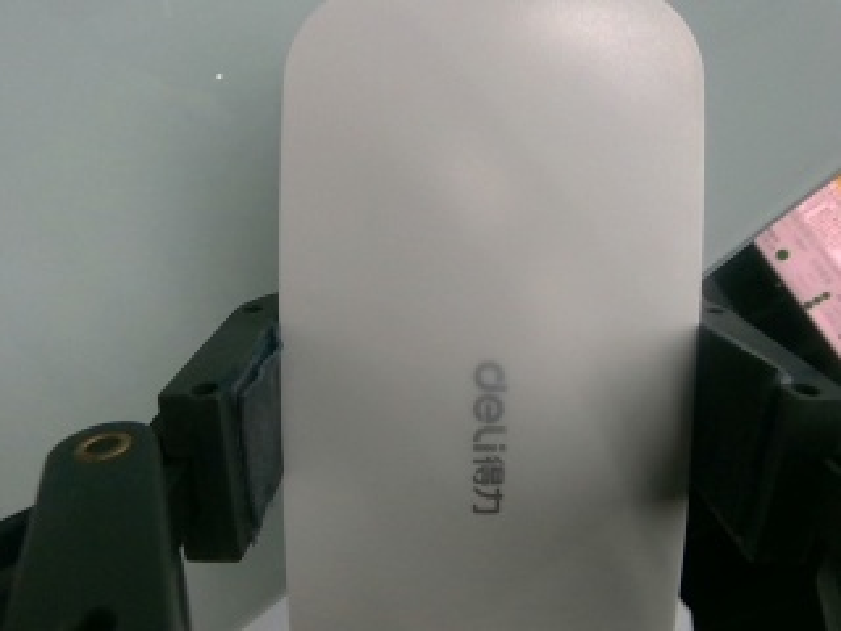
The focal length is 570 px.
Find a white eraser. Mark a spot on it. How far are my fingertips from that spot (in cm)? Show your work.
Where the fingertips would meet: pixel (475, 348), depth ≈ 11.2 cm
White eraser: pixel (487, 316), depth ≈ 8.7 cm
Forward = object depth - fingertip depth = 8.7 - 11.2 = -2.5 cm
Right of the fingertips ≈ 0.0 cm
Down from the fingertips ≈ -0.6 cm
Total distance = √(forward² + right² + down²) = √((-2.5)² + 0.0² + (-0.6)²) = 2.6 cm
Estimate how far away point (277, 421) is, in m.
0.09
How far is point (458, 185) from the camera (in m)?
0.09
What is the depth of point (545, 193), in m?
0.09
